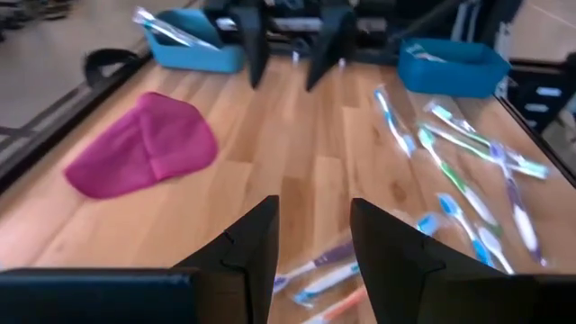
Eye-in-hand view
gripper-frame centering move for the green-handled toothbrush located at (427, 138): 20.3 centimeters right and 6.1 centimeters down.
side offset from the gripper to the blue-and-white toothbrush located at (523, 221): 26.4 centimeters right.
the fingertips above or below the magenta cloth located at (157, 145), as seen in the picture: Below.
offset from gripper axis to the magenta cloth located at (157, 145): 19.7 centimeters left and 5.8 centimeters down.
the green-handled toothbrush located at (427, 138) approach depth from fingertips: 34.6 centimeters.
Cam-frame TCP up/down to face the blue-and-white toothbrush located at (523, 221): Down.
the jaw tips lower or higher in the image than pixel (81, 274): Higher.
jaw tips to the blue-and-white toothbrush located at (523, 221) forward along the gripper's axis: 20.0 centimeters.
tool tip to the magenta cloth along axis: 29.3 centimeters.
